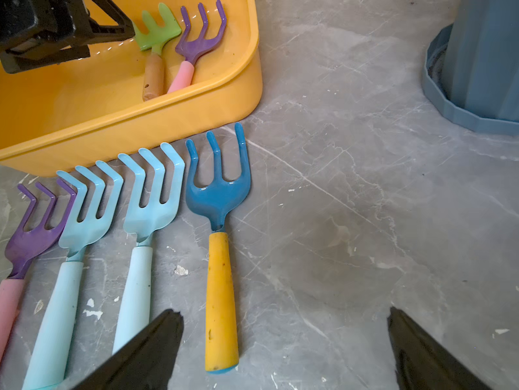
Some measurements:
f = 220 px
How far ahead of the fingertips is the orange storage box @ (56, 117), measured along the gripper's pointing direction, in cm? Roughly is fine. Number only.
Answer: 28
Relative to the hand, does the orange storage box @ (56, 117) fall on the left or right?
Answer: left
